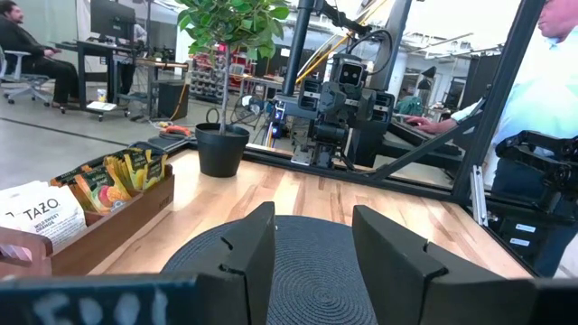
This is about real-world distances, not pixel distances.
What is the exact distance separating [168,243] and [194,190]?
5.18 inches

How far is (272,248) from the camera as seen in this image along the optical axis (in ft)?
0.300

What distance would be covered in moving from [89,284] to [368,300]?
0.316 metres

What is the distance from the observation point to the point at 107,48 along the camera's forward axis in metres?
3.058

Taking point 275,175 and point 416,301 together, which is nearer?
point 416,301

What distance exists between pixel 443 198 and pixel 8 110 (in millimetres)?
4021

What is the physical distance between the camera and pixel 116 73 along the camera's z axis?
3276 mm

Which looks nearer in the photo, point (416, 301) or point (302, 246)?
point (416, 301)

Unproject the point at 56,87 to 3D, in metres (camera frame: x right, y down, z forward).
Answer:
(-2.600, -0.865, 3.196)

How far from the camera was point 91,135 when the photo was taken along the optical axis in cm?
269.8

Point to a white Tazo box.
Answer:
(36,222)

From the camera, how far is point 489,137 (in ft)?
2.160

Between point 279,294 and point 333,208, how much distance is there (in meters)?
0.213

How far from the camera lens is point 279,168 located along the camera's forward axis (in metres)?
0.613

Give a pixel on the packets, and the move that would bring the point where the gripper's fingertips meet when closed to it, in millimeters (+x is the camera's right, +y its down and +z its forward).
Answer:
(113, 178), offset (-237, -2, 260)

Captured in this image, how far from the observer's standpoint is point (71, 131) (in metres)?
2.719

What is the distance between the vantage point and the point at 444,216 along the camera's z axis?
0.517 metres

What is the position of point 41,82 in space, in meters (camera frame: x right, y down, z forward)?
(-2.804, -0.929, 3.248)

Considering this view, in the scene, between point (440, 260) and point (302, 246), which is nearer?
point (440, 260)
